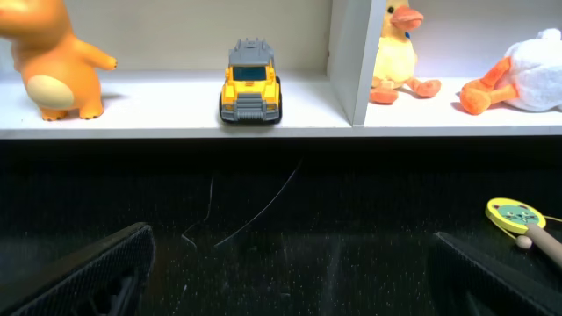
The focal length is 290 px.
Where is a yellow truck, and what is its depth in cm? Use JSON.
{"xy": [250, 101], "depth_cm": 26.7}
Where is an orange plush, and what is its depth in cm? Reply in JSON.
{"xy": [57, 60], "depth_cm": 27.1}
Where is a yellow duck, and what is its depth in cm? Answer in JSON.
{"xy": [397, 57], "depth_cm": 33.8}
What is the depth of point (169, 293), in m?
0.24
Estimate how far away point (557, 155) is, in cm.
41.1
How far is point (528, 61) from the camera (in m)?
0.30
